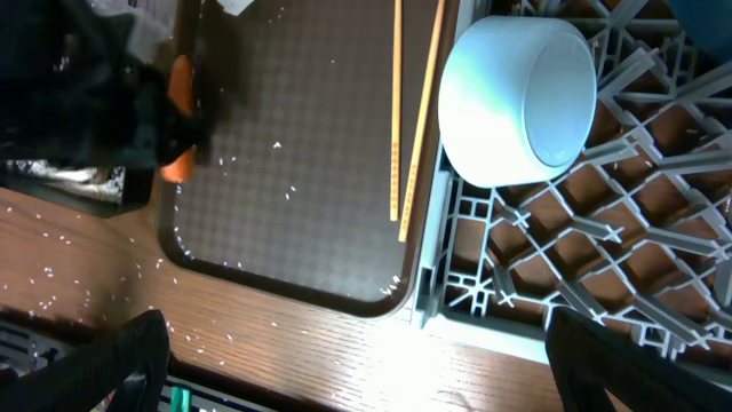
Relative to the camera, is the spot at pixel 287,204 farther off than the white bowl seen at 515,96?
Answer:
yes
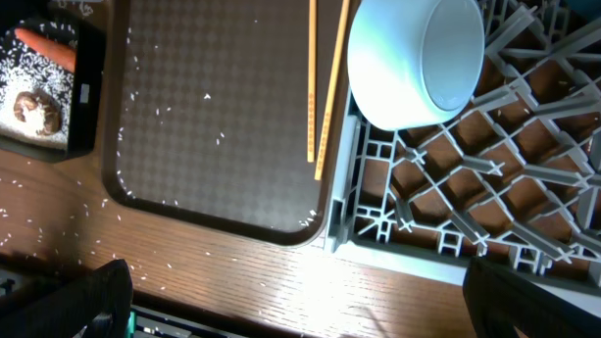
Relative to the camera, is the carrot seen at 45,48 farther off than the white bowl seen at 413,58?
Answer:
yes
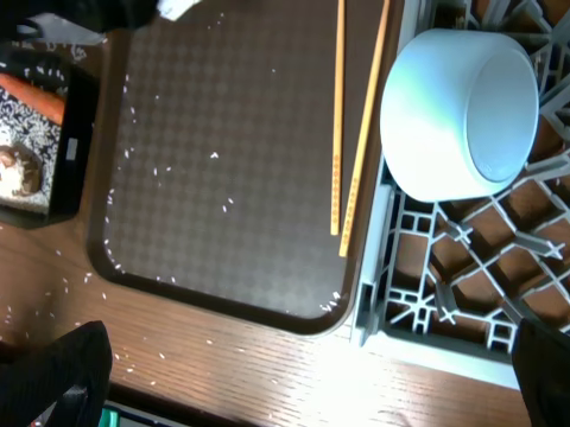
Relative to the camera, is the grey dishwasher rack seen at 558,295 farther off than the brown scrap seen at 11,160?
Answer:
no
